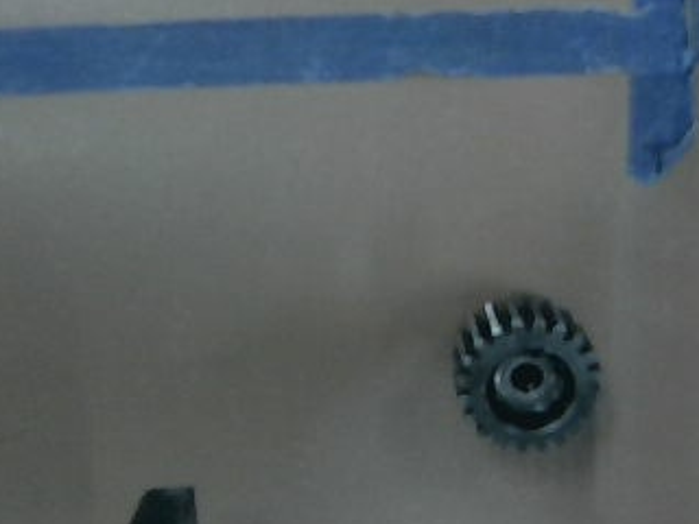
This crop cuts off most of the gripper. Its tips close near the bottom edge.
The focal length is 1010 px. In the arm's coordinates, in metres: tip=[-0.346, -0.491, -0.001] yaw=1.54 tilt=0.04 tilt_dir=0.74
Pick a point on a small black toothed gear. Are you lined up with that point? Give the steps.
Small black toothed gear: at (527, 361)
Where the gripper would land: (450, 505)
Gap right in the picture ≈ 0.011 m
Gap up in the picture ≈ 0.026 m
Picture right, in the arm's axes = (cos(yaw), sin(yaw)) = (cos(1.54), sin(1.54)) = (0.031, 1.000)
Picture up, in the arm's axes = (-sin(yaw), cos(yaw)) = (-1.000, 0.031)
Move = gap right × picture right + gap up × picture up = 0.011 × (0.031, 1.000) + 0.026 × (-1.000, 0.031) = (-0.026, 0.012) m
Goal = tip + move = (-0.346, -0.491) + (-0.026, 0.012) = (-0.372, -0.479) m
Length of the move = √((-0.026)² + 0.012²) = 0.029 m
Lined up (within 0.02 m)? 0.029 ≥ 0.02, so no
